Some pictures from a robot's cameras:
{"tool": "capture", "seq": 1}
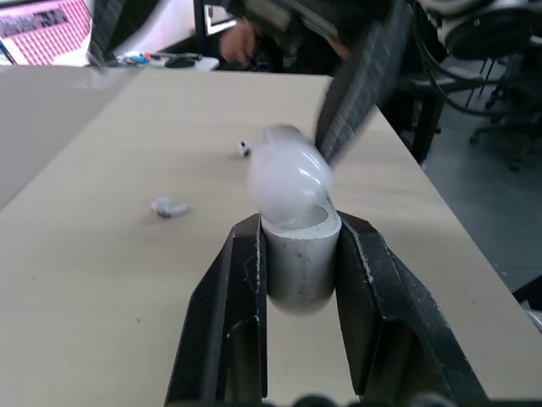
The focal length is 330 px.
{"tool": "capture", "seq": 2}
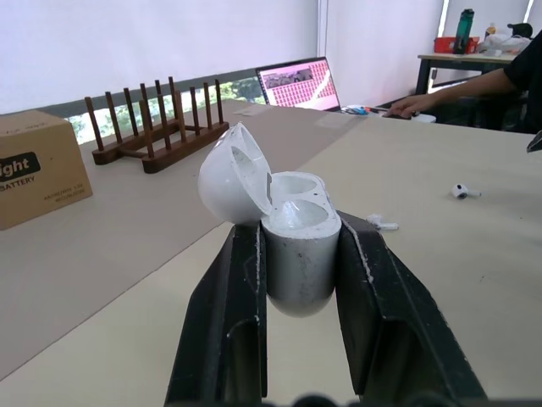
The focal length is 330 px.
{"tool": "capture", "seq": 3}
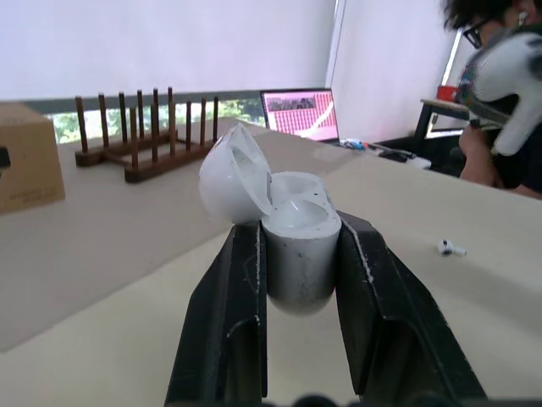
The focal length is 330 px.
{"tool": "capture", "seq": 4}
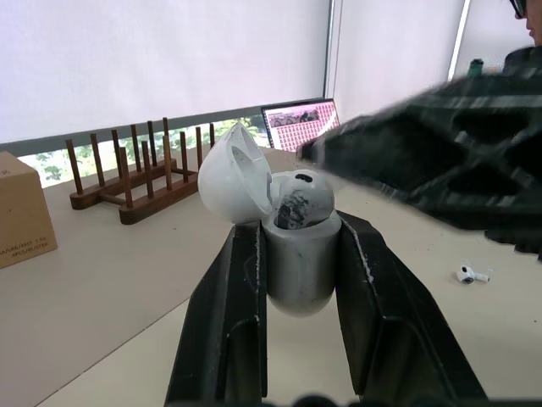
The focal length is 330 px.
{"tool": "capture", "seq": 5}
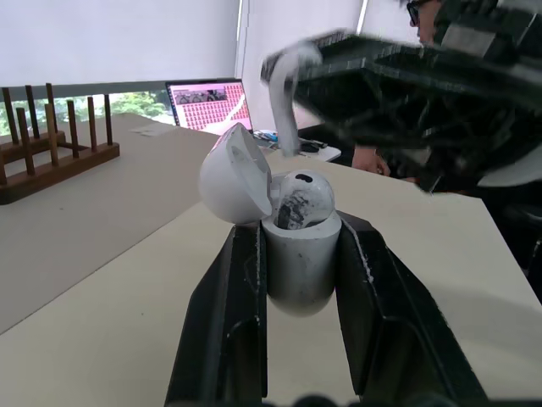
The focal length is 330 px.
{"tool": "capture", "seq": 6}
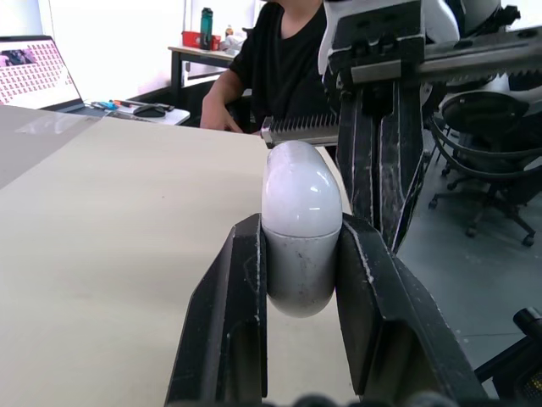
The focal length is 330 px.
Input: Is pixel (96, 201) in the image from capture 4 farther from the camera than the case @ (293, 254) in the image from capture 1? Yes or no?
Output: yes
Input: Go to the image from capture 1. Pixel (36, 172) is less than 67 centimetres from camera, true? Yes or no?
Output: yes
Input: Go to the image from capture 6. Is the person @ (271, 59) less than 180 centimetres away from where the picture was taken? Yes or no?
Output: yes
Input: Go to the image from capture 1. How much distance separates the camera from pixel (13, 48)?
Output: around 78.1 centimetres
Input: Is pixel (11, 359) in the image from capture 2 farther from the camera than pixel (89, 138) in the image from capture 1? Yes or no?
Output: no
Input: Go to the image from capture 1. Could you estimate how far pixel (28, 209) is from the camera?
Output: around 26.7 centimetres
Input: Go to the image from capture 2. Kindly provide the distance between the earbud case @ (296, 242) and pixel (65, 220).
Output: around 33.9 centimetres
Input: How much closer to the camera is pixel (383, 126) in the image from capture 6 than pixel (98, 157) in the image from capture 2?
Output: 35.0 centimetres
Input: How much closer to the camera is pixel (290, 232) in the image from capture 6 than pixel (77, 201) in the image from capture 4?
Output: 35.5 centimetres
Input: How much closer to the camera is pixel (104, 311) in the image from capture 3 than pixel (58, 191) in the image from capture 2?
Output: 11.6 centimetres
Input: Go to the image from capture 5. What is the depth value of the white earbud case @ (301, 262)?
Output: around 7.9 centimetres
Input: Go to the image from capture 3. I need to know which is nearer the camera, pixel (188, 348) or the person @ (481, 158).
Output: pixel (188, 348)
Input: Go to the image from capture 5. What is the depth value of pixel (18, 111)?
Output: around 35.2 centimetres
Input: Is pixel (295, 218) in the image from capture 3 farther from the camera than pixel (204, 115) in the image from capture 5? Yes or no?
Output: no
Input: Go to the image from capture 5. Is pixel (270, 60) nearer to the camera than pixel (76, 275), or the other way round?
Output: pixel (270, 60)
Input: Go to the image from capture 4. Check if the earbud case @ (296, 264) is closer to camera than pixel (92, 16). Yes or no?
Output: yes
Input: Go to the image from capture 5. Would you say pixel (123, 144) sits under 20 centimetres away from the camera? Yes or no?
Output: no
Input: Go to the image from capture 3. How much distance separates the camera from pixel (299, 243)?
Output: around 7.7 centimetres
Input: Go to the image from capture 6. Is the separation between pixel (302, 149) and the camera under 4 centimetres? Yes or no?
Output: no
